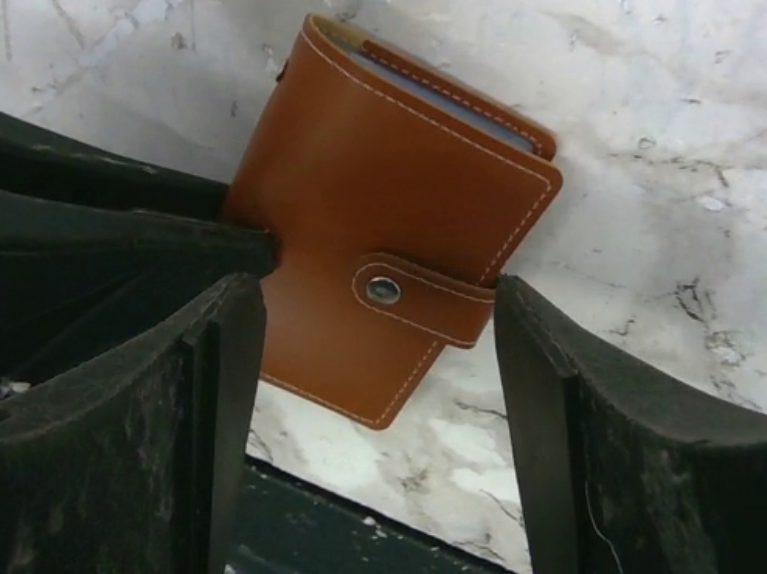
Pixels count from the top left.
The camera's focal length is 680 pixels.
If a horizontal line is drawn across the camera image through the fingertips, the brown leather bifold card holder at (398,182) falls above it.
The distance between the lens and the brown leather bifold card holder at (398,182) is 17.1 centimeters.
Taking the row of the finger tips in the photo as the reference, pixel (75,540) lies below it.
